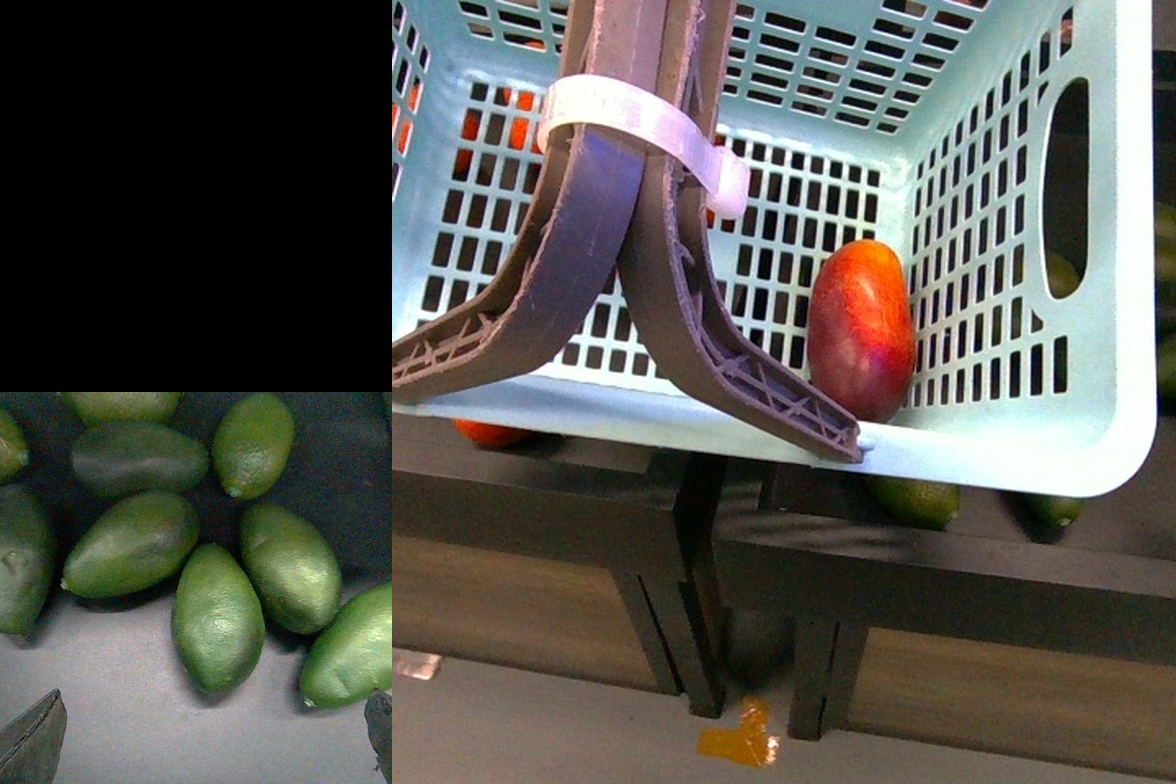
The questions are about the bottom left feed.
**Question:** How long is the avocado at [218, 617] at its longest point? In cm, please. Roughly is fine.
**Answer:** approximately 8 cm

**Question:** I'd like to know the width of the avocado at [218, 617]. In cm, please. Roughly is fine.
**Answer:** approximately 5 cm

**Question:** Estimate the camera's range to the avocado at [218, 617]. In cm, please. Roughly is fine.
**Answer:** approximately 20 cm

